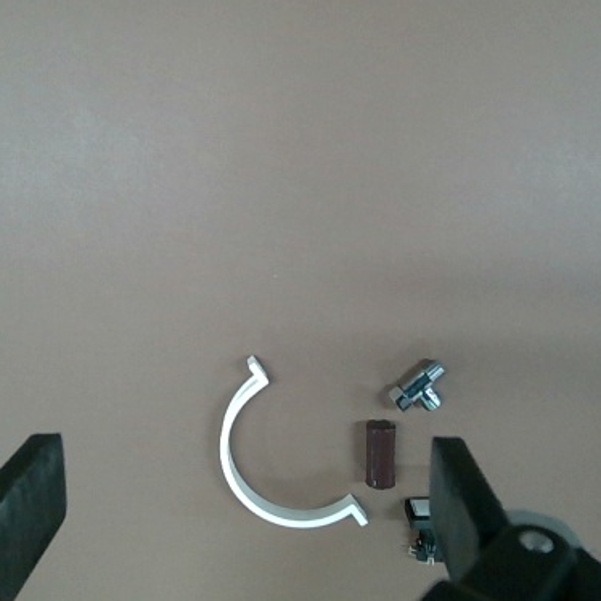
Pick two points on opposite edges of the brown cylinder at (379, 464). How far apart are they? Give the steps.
Physical span ≈ 6.7 cm
Edges: (379, 489), (381, 420)
Apparent span = √((381 - 379)² + (489 - 420)²) = 69 px
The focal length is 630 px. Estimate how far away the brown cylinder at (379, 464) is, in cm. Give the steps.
Depth = focal length × physical span / apparent span = 630 × 6.7 / 69 = 61.2 cm
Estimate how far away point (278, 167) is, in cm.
61.8
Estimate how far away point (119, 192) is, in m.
0.614
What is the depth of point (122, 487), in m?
0.628
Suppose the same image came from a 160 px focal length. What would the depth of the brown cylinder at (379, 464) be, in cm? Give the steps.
Depth = focal length × physical span / apparent span = 160 × 6.7 / 69 = 15.5 cm
